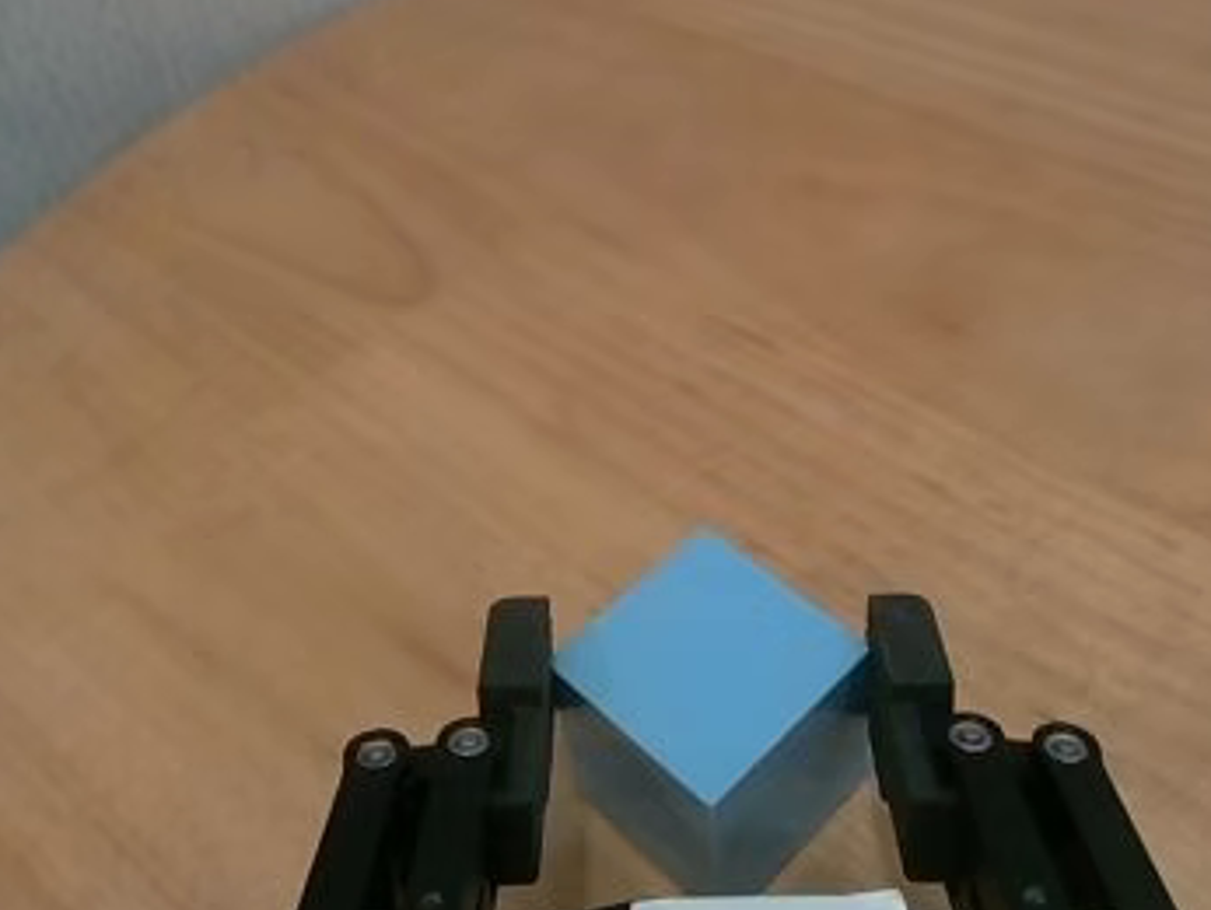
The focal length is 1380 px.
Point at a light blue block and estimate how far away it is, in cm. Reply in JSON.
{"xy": [715, 729], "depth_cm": 16.1}
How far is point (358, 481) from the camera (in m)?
0.25
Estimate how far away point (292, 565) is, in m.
0.23
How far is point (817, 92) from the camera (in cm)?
32.3
